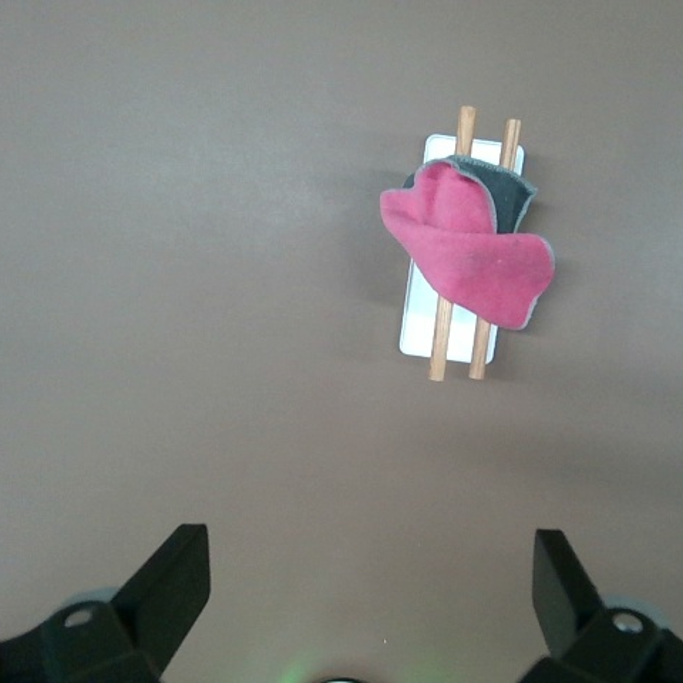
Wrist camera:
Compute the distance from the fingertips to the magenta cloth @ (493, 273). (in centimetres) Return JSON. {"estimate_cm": 36.6}
